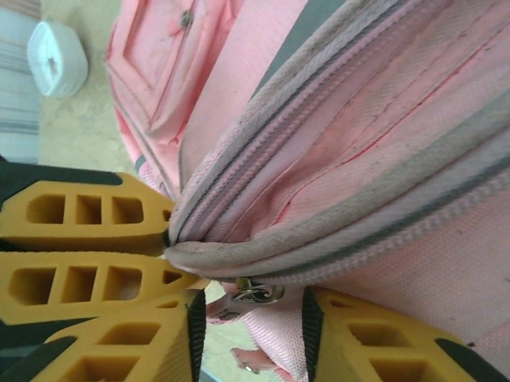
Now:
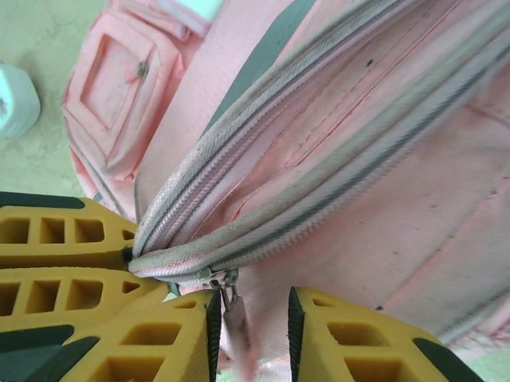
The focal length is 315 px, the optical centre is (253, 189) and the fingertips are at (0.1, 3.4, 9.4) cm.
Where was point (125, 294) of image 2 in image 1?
[165, 284]
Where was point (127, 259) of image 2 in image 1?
[166, 245]
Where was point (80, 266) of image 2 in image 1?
[117, 251]
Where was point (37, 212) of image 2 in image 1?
[73, 189]
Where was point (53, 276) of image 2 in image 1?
[90, 262]
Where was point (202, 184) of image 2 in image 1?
[243, 167]
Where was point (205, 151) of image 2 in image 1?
[249, 125]
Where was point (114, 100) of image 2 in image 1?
[157, 56]
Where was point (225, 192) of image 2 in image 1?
[273, 177]
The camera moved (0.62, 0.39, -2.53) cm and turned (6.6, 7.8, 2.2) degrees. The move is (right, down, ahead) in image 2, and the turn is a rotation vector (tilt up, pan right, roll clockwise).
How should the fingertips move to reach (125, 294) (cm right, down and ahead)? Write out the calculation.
In image 1: (165, 284)
Lens distortion: small
Without the rotation = (165, 284) rotated by (-6.6, -7.8, -2.2) degrees = (116, 336)
Shift in y = 336 - 294 = 42 px
Pixels from centre = 336 - 189 = 147 px
Depth = (focal length × move down - pixels from centre × move ahead) / shift = (315 × 0.39 - 147 × (-2.53)) / 42 = (122.85 - (-371.91)) / 42 = 494.76 / 42 = 11.8 cm
Right of the camera = (x - centre x) × depth / focal length = (125 - 253) × 11.8 / 315 = -4.8 cm
Down from the camera = (y - centre y) × depth / focal length = (294 - 189) × 11.8 / 315 = 3.9 cm
From the fingertips = (right, down, depth) - fingertips = (-4.8, 3.9, 11.8) - (0.1, 3.4, 9.4) = (-4.9, 0.5, 2.4) cm
Would closing now pinch that exact spot? no
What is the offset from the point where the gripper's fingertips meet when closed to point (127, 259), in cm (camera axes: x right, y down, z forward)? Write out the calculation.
In image 1: (166, 245)
Lens distortion: small
Without the rotation = (166, 245) rotated by (-6.6, -7.8, -2.2) degrees = (117, 292)
Shift in y = 292 - 259 = 33 px
Pixels from centre = 292 - 189 = 103 px
Depth = (focal length × move down - pixels from centre × move ahead) / shift = (315 × 0.39 - 103 × (-2.53)) / 33 = (122.85 - (-260.59)) / 33 = 383.44 / 33 = 11.6 cm
Right of the camera = (x - centre x) × depth / focal length = (127 - 253) × 11.6 / 315 = -4.6 cm
Down from the camera = (y - centre y) × depth / focal length = (259 - 189) × 11.6 / 315 = 2.6 cm
From the fingertips = (right, down, depth) - fingertips = (-4.6, 2.6, 11.6) - (0.1, 3.4, 9.4) = (-4.7, -0.8, 2.2) cm
Would closing now pinch that exact spot? no
